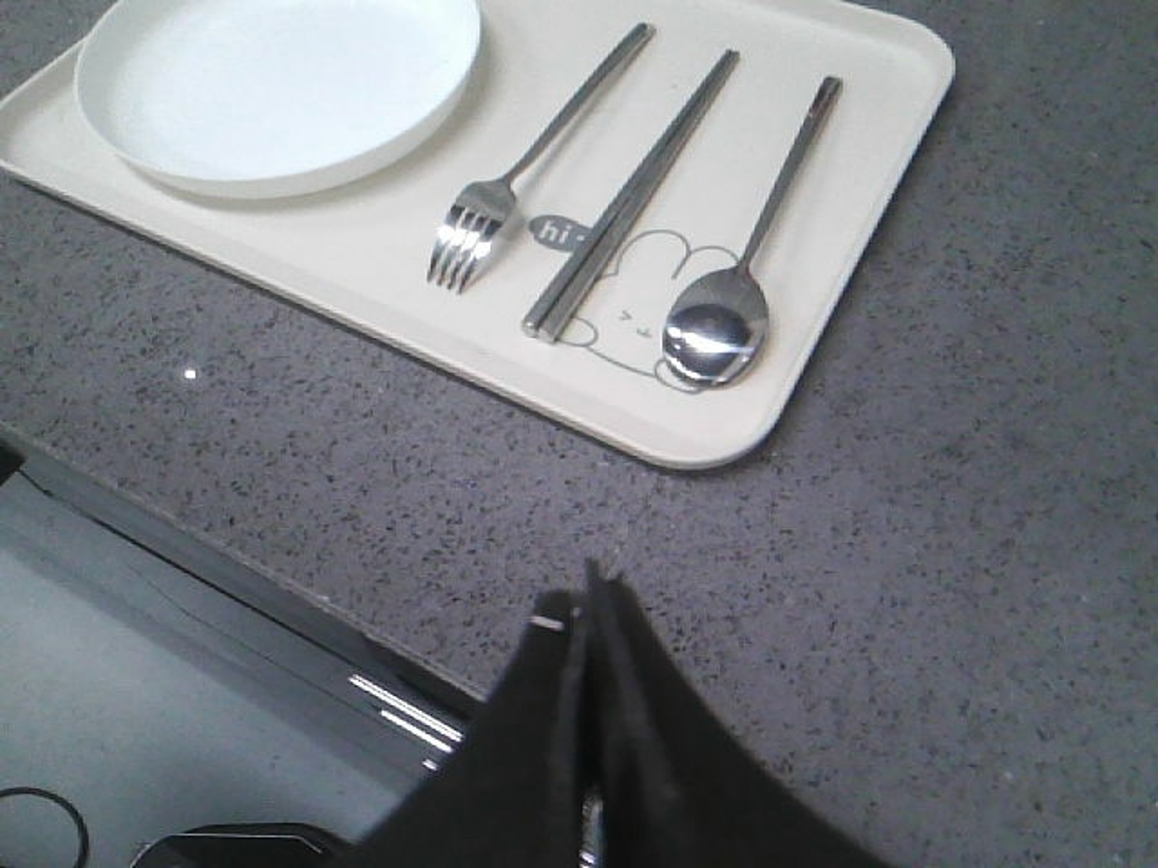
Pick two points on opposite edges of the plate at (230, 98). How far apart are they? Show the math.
Real span ≈ 17.1 cm
Edge pixels: (76, 99), (456, 99)
Apparent span = 456 - 76 = 380 px
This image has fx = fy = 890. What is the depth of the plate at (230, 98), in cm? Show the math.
Depth = focal length * real span / apparent span = 890 * 17.1 / 380 = 40.1 cm
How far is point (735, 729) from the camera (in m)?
0.261
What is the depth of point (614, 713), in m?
0.084
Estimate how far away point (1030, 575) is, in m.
0.283
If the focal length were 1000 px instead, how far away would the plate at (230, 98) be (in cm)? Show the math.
Depth = focal length * real span / apparent span = 1000 * 17.1 / 380 = 45.0 cm
